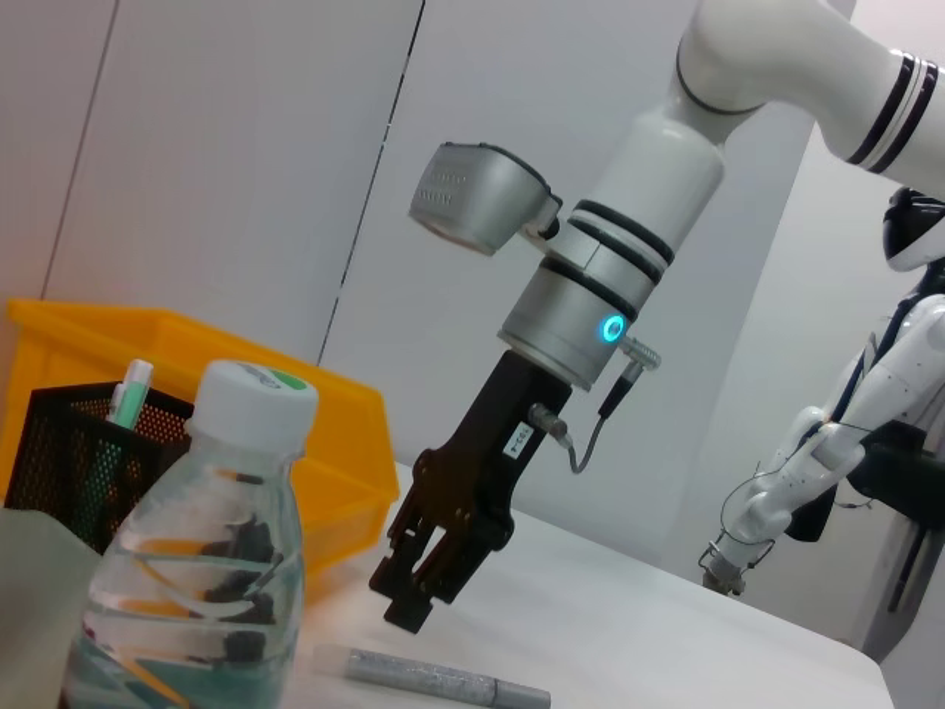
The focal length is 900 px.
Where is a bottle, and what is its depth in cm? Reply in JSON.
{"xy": [192, 616], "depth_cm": 23.0}
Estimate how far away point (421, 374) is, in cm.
92.0
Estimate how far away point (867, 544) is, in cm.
221.8
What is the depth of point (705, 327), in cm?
84.4
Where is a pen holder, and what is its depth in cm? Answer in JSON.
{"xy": [83, 468], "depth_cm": 40.1}
